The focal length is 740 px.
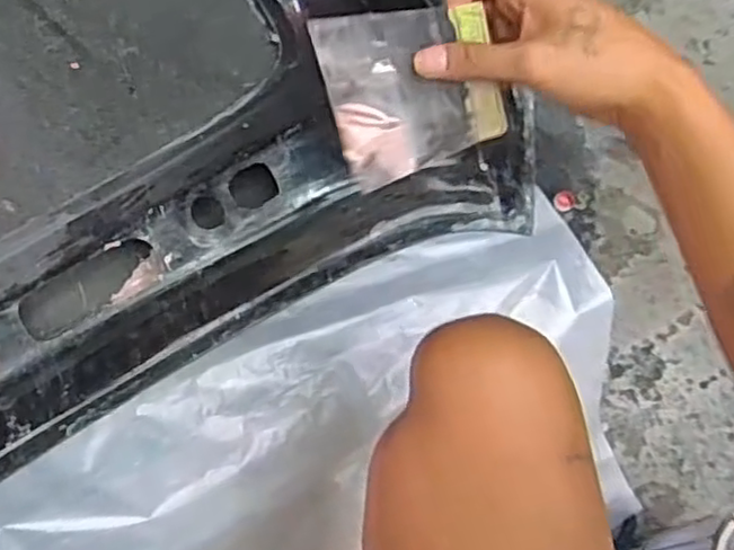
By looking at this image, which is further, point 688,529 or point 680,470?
point 680,470

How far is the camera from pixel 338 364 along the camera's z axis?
0.686m

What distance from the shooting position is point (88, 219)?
2.104 feet

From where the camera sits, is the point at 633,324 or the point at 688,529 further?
the point at 633,324

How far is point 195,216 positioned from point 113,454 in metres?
0.221

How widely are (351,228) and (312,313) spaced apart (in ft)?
0.293

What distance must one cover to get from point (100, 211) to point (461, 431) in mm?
376

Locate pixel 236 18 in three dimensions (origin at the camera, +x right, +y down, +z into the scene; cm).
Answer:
(-14.0, -26.4, 77.2)

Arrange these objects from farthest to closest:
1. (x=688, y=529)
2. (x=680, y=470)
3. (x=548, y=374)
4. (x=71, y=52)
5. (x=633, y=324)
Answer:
(x=633, y=324) → (x=680, y=470) → (x=688, y=529) → (x=71, y=52) → (x=548, y=374)

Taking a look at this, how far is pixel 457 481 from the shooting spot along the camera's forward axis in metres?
0.478

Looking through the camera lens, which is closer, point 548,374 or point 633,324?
point 548,374

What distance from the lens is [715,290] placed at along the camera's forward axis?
0.450 metres

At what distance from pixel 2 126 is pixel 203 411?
0.348 m

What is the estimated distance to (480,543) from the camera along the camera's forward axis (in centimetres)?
46.7

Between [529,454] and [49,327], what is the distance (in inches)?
16.88

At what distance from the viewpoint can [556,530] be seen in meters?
0.466

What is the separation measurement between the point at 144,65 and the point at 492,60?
42.3cm

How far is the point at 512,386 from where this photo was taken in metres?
0.480

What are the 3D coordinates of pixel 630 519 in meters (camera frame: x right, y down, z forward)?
(0.298, 0.287, 0.909)

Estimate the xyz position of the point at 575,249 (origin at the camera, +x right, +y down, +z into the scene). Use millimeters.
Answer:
(196, -22, 770)

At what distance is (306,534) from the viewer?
71.7 cm

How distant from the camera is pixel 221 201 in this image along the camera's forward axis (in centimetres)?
65.9

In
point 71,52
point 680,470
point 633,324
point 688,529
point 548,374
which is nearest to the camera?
point 548,374
